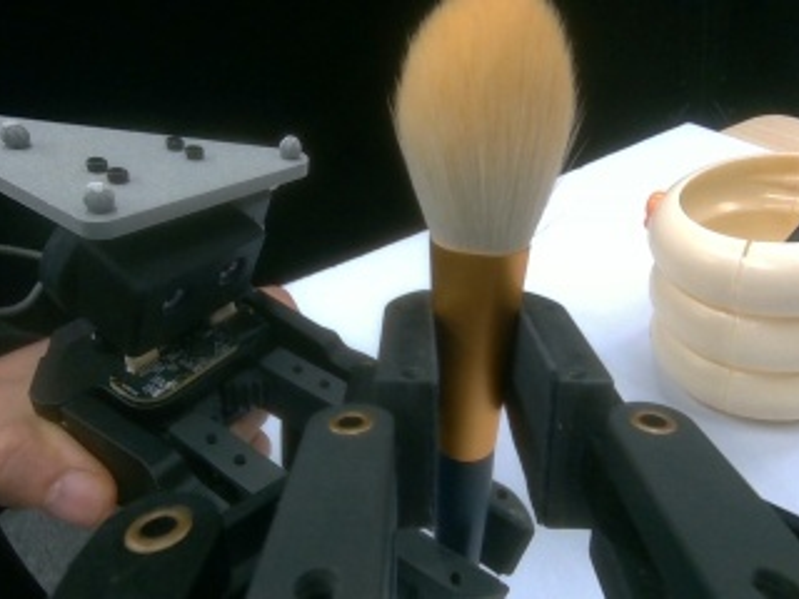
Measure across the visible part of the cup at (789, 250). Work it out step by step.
Physical span ≈ 12.7 cm
Endpoints: (789, 155), (789, 420)
Span in pixels = 420 - 155 = 265 px
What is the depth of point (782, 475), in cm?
23.7
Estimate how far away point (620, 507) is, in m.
0.067
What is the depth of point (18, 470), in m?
0.129
